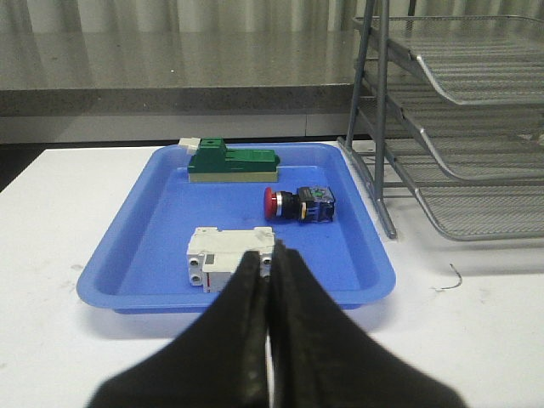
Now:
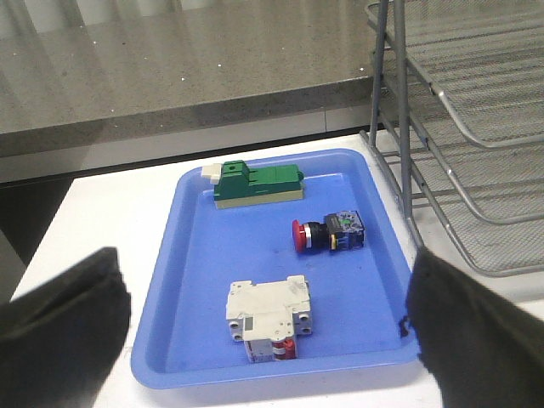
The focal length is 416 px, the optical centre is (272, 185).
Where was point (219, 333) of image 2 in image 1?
[177, 276]
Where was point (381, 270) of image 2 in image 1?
[348, 238]
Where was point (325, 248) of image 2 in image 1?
[294, 219]
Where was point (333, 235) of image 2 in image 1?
[304, 203]
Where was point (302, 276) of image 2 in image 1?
[269, 228]
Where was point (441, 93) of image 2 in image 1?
[419, 57]
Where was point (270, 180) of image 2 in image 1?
[247, 158]
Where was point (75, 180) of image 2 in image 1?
[46, 150]
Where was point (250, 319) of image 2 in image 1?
[211, 255]
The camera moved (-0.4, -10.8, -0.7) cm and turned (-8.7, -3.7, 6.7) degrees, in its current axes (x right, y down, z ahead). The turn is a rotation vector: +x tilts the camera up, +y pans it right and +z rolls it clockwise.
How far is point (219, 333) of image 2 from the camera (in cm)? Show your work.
Match in image 1: (177, 276)
Lens distortion: small
Without the rotation = (177, 276) rotated by (8.7, 3.7, -6.7) degrees = (214, 219)
Parallax in y = 219 - 333 = -114 px
Pixels from centre = 219 - 185 = 34 px
Depth = (focal length × move down - pixels from centre × move ahead) / parallax = (416 × (-10.8) - 34 × (-0.7)) / (-114) = (-4492.8 - (-23.8)) / (-114) = -4469 / (-114) = 39.2 cm
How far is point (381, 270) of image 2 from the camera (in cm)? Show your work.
Match in image 1: (348, 238)
Lens distortion: small
Without the rotation = (348, 238) rotated by (8.7, 3.7, -6.7) degrees = (378, 164)
Parallax in y = 164 - 270 = -106 px
Pixels from centre = 164 - 185 = -21 px
Depth = (focal length × move down - pixels from centre × move ahead) / parallax = (416 × (-10.8) - (-21) × (-0.7)) / (-106) = (-4492.8 - 14.7) / (-106) = -4507.5 / (-106) = 42.5 cm
